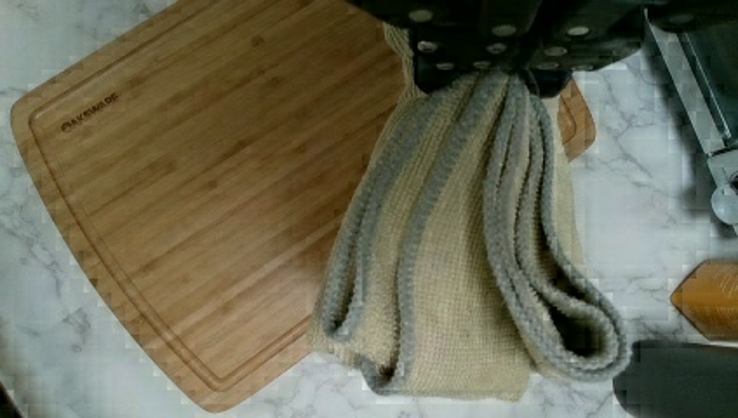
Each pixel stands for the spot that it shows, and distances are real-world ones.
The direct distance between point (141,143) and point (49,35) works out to five inches.
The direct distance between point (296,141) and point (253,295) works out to five inches.
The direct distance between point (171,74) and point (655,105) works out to seventeen inches.
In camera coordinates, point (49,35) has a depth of eighteen inches.
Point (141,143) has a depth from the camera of seventeen inches.
